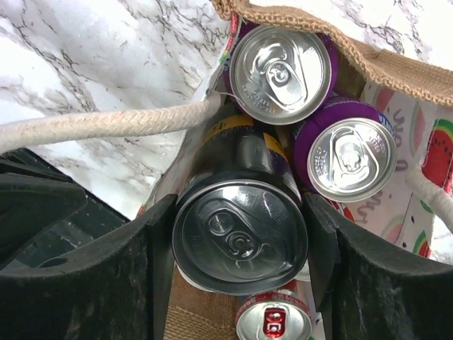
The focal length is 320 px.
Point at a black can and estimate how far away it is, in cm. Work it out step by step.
Location: (240, 234)
Edges: (182, 191), (299, 208)
Span in pixels = √((299 - 182)² + (208 - 191)²) = 118 px
True span ≈ 4.5 cm
Depth = focal length × true span / span in pixels = 320 × 4.5 / 118 = 12.2 cm
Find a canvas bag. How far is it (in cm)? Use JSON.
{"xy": [409, 86], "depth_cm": 13.1}
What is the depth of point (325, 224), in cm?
10.5
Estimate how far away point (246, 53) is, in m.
0.165
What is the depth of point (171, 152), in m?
0.308
